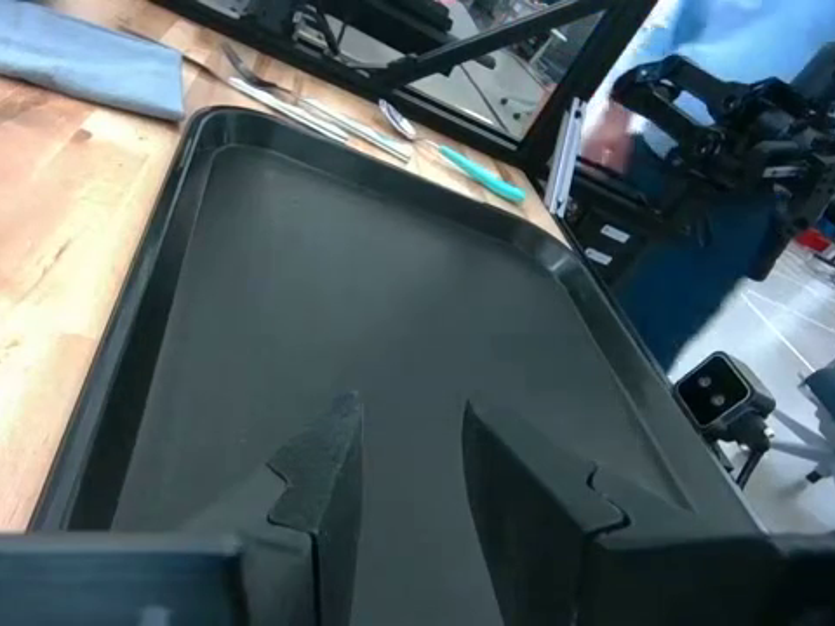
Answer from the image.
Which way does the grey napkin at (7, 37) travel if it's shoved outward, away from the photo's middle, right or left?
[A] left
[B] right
[A] left
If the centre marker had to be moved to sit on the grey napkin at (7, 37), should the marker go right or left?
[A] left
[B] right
[A] left
